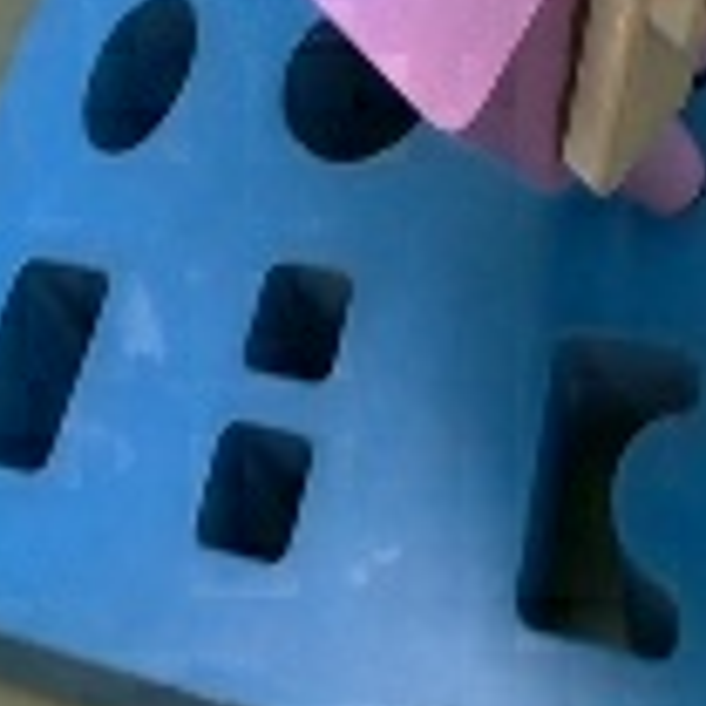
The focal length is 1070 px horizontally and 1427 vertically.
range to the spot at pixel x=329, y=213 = 262 millimetres
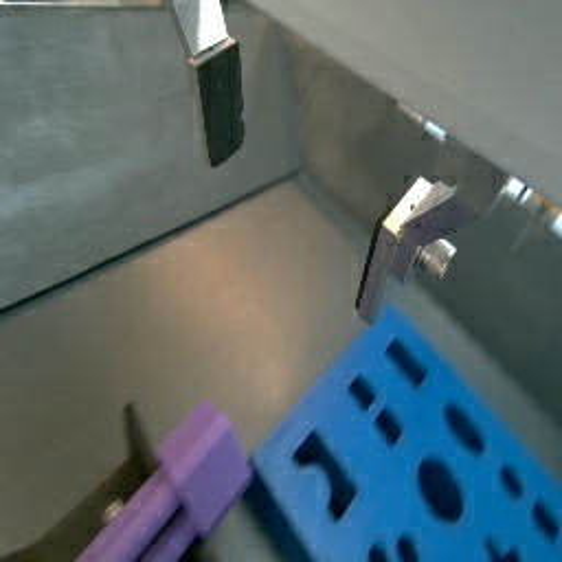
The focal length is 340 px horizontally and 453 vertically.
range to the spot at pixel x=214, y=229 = 469 millimetres
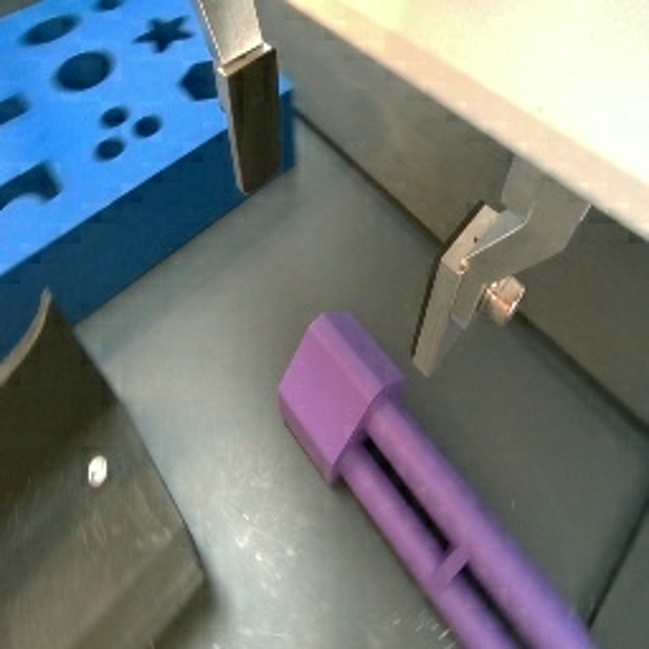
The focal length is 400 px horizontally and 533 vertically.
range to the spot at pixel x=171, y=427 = 222 millimetres
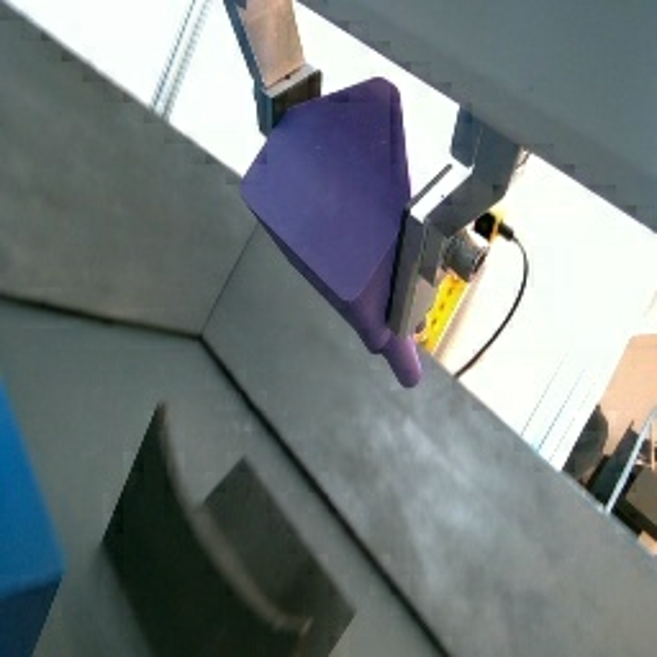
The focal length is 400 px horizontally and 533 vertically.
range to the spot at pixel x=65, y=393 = 305 millimetres
